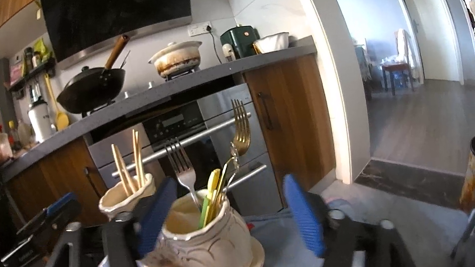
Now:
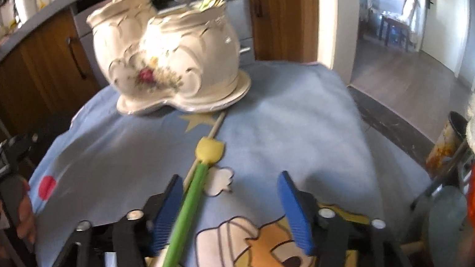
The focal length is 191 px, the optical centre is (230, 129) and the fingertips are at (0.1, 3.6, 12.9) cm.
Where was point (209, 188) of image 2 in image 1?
out of view
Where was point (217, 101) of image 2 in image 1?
out of view
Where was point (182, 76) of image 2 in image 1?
out of view
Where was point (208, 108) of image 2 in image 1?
out of view
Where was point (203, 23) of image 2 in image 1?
[209, 239]
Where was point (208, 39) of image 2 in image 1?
[217, 250]
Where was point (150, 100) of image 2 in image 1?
out of view
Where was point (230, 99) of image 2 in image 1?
out of view
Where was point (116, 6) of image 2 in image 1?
[124, 208]
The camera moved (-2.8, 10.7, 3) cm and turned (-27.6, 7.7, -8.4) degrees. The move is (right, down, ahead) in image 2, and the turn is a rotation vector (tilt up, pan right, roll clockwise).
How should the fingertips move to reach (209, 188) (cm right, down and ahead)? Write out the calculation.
In image 1: out of view, so can't triangulate
Depth by eye ≈ 15.0 cm
Right of the camera ≈ -1.8 cm
Down from the camera ≈ 4.8 cm
From the fingertips = (right, down, depth) - fingertips = (-1.8, 4.8, 15.0) - (0.1, 3.6, 12.9) = (-1.9, 1.2, 2.1) cm
Between the fingers? no
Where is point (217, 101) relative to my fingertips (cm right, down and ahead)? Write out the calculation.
In image 1: out of view, so can't triangulate
Depth by eye ≈ 20.2 cm
Right of the camera = (x - centre x) × depth / focal length = (217 - 230) × 20.2 / 191 = -1.4 cm
Down from the camera = (y - centre y) × depth / focal length = (101 - 129) × 20.2 / 191 = -3.0 cm
From the fingertips = (right, down, depth) - fingertips = (-1.4, -3.0, 20.2) - (0.1, 3.6, 12.9) = (-1.5, -6.6, 7.3) cm
Between the fingers? no
